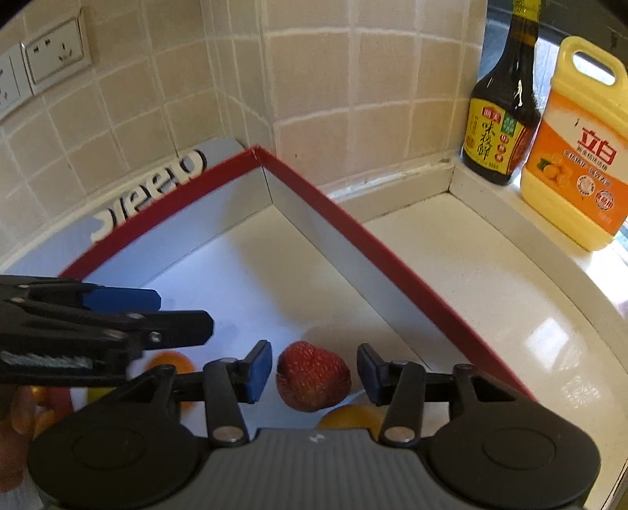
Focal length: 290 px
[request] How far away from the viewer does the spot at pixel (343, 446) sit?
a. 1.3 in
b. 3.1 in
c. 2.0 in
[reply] c
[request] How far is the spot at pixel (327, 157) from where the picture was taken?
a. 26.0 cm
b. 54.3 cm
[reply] a
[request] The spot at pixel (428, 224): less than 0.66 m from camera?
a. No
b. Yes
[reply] b
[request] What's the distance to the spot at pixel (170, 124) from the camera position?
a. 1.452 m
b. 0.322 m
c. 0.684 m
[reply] b
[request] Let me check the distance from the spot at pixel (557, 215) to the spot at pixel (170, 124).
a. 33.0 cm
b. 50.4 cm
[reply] b
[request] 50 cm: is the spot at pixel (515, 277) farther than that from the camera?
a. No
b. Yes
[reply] a
